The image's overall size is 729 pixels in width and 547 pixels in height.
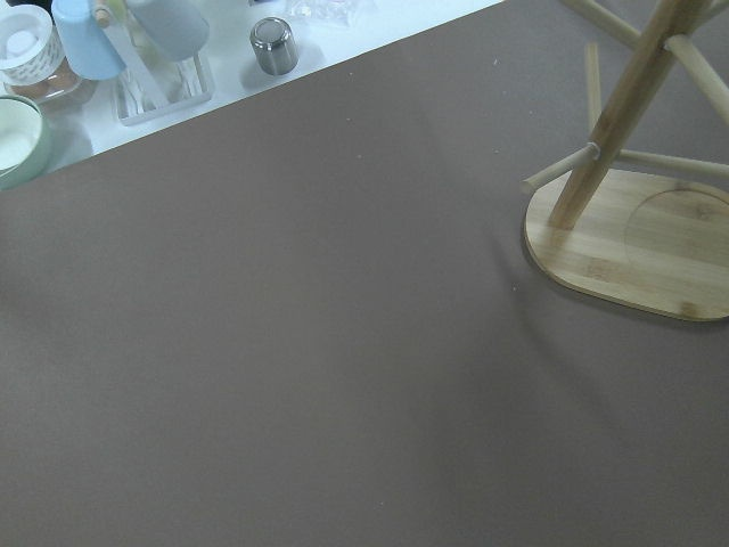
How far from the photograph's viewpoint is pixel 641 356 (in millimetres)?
461

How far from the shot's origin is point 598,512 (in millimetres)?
421

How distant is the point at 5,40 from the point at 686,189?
2.731 feet

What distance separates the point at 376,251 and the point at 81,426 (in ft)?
1.046

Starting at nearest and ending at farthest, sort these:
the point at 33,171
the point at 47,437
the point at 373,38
1. the point at 47,437
2. the point at 33,171
3. the point at 373,38

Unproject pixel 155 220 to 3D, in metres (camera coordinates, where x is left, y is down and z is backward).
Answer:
(0.221, -0.059, -0.558)

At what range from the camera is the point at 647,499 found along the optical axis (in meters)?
0.421

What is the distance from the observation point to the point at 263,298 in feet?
1.687

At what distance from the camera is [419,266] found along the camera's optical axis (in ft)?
1.676

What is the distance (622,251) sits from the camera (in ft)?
1.601

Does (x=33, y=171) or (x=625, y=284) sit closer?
(x=625, y=284)

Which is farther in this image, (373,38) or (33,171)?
(373,38)

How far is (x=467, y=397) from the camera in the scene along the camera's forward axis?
0.462m

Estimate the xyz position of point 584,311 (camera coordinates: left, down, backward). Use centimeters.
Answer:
(-19.9, 3.2, -48.0)

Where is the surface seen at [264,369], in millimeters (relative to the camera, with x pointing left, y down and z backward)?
(92, 86, -489)

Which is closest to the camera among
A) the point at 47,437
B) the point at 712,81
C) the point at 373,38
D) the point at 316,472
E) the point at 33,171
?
the point at 712,81

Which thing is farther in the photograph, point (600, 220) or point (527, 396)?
point (600, 220)

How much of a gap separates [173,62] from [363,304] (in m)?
0.425

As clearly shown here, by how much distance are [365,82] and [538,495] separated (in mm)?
451

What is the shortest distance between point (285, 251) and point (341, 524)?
25.5 centimetres

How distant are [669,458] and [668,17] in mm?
336

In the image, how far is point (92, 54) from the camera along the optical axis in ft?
2.074

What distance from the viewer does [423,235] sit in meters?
0.522
